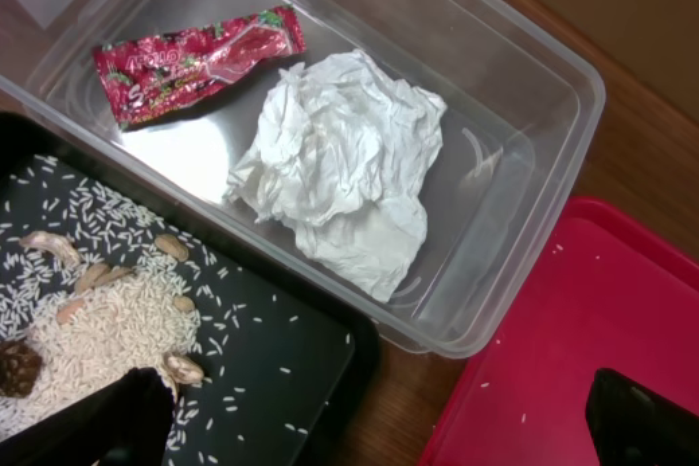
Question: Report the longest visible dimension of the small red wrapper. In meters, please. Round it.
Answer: roughly 0.13 m

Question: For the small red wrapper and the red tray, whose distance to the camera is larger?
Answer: the red tray

